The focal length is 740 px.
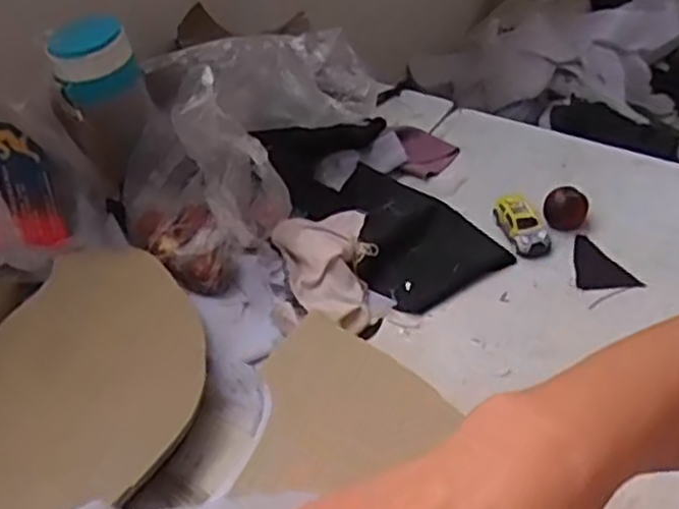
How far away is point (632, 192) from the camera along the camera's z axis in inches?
24.92

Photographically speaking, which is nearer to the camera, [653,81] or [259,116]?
[259,116]

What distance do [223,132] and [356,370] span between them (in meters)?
0.233

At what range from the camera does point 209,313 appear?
0.585 m

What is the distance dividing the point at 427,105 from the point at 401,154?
112mm

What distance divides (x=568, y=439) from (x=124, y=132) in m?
0.493

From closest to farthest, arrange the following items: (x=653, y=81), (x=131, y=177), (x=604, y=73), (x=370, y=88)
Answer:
1. (x=131, y=177)
2. (x=370, y=88)
3. (x=604, y=73)
4. (x=653, y=81)

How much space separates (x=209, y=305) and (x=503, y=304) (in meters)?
0.230

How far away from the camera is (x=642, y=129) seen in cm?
118.9

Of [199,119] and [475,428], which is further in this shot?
[199,119]

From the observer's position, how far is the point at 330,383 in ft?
1.459

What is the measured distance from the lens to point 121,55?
0.590 metres

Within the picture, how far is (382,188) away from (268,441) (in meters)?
0.317

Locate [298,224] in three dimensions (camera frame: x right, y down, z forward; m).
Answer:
(-0.034, -0.025, 0.625)

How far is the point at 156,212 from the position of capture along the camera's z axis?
2.117ft

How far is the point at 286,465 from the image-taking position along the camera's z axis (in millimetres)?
405

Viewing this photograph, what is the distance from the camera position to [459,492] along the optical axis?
0.213 metres

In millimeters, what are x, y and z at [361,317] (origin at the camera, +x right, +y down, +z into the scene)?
(17, 48, 574)

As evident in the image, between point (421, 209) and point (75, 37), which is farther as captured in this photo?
point (421, 209)

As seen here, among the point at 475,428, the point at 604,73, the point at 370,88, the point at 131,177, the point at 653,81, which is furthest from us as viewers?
the point at 653,81

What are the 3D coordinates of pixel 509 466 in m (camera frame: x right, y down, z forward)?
(0.051, 0.063, 0.221)

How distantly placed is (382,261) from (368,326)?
2.32 inches

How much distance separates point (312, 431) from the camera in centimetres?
42.2
